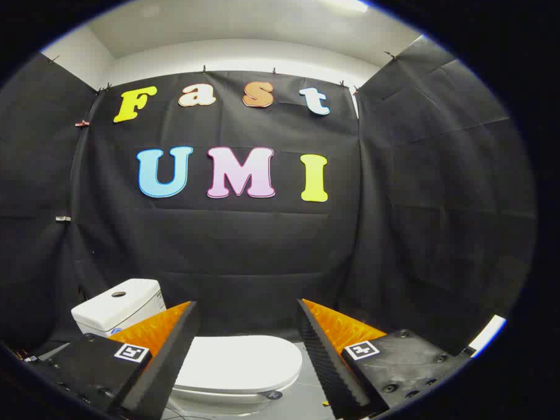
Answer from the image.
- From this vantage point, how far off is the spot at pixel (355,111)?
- 121.8 centimetres
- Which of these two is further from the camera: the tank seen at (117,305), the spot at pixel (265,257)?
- the spot at pixel (265,257)
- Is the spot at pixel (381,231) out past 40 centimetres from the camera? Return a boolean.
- true
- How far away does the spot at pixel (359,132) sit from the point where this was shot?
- 120.6 centimetres
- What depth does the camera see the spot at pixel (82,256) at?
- 67.1 centimetres
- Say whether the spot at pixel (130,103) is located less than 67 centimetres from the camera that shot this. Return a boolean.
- false
